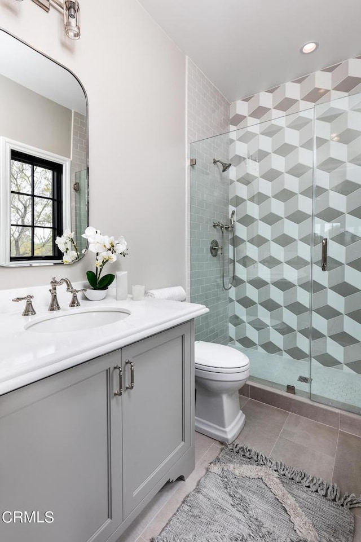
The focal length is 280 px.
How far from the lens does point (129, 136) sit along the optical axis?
5.51ft

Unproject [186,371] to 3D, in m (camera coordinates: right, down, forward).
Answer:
(0.03, 0.47, 1.29)

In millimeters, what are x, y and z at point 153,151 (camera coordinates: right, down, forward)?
(-188, -822, 1890)

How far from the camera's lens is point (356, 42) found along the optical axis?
204 cm

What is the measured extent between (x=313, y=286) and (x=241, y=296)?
63 cm

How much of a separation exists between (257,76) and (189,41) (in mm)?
753

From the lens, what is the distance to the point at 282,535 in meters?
1.09

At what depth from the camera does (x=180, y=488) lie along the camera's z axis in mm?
1308

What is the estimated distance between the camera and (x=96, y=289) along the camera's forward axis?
141cm

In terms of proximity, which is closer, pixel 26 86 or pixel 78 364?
pixel 78 364

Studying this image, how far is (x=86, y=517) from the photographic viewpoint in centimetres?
85

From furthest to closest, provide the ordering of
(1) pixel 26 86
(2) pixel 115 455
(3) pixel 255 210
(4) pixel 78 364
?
(3) pixel 255 210
(1) pixel 26 86
(2) pixel 115 455
(4) pixel 78 364

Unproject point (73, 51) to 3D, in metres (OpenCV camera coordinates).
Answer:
(-0.52, -1.08, 1.35)

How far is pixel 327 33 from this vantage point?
77.5 inches

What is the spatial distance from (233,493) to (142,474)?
20.1 inches

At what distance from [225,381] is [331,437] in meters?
0.77

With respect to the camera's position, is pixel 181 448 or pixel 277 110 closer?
pixel 181 448

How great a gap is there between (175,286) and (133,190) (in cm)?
77

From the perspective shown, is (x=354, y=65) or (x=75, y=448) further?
(x=354, y=65)

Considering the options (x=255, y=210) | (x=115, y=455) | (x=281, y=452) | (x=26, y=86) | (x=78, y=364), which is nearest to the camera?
(x=78, y=364)

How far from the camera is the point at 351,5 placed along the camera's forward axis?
1.74 metres

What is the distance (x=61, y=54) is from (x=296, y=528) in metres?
2.32

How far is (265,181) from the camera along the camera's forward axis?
2.45 metres
